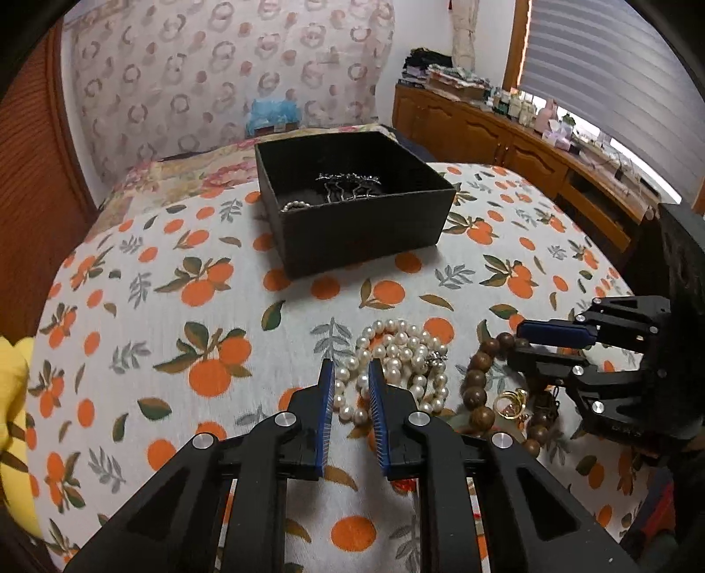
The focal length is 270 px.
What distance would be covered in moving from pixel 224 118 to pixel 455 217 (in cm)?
193.7

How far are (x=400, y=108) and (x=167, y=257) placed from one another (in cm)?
225.0

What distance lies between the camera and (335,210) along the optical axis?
0.496 feet

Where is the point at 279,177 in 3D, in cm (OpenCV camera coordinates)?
(-7.0, -11.7, 23.5)

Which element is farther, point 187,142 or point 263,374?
point 187,142

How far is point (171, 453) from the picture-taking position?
10.6 cm

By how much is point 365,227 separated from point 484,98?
6.254 ft

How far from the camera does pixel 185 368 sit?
13.8cm

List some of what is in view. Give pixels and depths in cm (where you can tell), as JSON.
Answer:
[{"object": "yellow cloth", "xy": [13, 397]}, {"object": "open black box", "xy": [353, 238], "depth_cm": 17.6}, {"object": "white pearl necklace", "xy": [399, 348]}, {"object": "brown wooden bead bracelet", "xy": [478, 362]}, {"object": "silver hair comb", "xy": [348, 181], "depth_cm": 25.0}]

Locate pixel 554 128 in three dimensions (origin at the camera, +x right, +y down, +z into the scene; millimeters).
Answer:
(1008, -856, 859)

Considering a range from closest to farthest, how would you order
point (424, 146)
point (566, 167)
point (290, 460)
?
point (290, 460) → point (566, 167) → point (424, 146)

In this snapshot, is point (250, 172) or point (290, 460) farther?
point (250, 172)

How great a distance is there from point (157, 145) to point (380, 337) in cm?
210.8

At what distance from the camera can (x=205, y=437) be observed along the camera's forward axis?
64 millimetres

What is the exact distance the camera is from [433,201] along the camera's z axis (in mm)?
176

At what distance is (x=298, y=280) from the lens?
186 mm

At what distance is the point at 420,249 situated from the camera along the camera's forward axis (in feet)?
0.71

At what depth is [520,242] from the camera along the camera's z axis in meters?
0.24
